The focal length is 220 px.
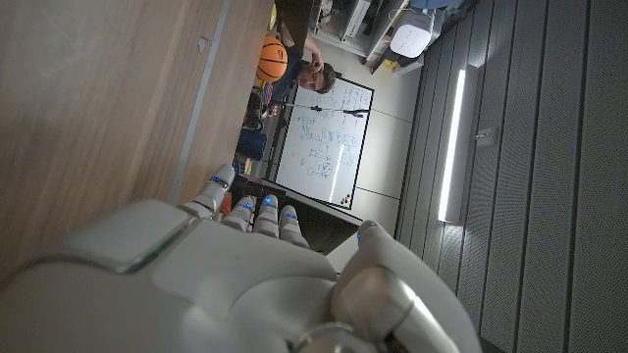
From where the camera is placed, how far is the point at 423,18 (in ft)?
6.065

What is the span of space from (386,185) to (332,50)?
1.489 metres

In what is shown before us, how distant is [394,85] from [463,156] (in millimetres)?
1176

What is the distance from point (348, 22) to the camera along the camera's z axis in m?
2.116

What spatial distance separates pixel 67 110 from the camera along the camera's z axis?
0.115 meters

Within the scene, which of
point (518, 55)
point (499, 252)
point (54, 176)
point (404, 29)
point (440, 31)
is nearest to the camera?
point (54, 176)

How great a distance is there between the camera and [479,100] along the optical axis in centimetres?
171.7

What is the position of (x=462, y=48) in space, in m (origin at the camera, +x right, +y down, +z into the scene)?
(1.420, -1.145, 2.020)

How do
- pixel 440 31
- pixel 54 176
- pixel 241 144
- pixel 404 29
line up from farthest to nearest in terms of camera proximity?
pixel 440 31, pixel 404 29, pixel 241 144, pixel 54 176

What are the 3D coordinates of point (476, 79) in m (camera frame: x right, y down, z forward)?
(1.364, -0.772, 1.780)

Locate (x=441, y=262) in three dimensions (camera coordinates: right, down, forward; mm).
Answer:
(1045, 593, 1731)

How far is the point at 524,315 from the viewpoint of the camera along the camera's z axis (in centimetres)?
114.3

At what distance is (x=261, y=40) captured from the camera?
1.649 ft

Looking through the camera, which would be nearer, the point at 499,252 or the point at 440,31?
the point at 499,252

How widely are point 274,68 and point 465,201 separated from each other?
168.4 cm

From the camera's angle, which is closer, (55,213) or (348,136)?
(55,213)

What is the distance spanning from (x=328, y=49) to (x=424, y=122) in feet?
4.150

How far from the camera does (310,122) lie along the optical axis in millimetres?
2074

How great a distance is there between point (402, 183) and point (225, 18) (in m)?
2.465

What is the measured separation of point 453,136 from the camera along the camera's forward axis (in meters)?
1.726

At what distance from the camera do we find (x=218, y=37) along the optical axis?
0.276m

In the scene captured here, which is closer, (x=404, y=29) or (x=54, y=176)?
(x=54, y=176)

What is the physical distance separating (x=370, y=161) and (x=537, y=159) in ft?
4.304
